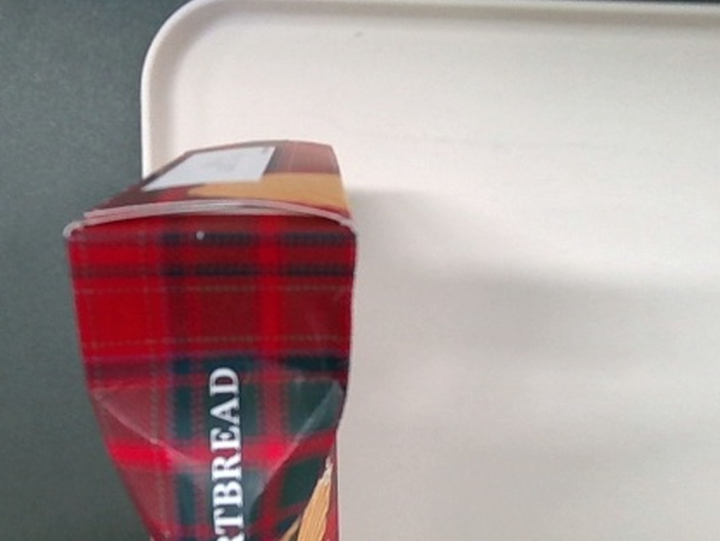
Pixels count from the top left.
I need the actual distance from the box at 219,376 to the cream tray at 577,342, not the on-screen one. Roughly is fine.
21 cm
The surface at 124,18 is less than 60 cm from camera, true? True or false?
true
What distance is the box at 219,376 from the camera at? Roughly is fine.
10 cm
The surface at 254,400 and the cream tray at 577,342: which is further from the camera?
the cream tray at 577,342
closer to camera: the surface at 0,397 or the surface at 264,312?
the surface at 264,312
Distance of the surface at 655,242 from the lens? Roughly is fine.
28 cm
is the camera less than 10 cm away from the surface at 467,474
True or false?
false
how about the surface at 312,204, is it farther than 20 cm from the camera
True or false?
false
